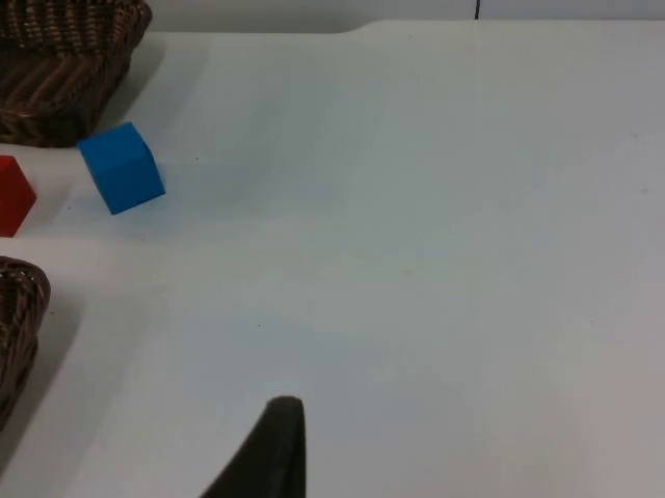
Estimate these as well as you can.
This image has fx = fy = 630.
Starting at the blue cube at column 118, row 158 in the picture, would you move down or up to reach the basket at column 65, row 49? Return JSON.

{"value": "up"}

Which vertical direction in the frame gets the red cube at column 17, row 194 over to the basket at column 65, row 49? Return JSON.

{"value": "up"}

Imagine someone sliding the blue cube at column 118, row 158 over to the red cube at column 17, row 194. Right or left, in the image? Return JSON.

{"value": "left"}

Is the blue cube at column 118, row 158 too big across to fit between gripper fingers set to 3 cm? Return JSON.

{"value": true}

Picture the camera frozen in place: which way must the basket at column 65, row 49 move to reach the horizontal centre of the image? Return JSON.

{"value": "right"}

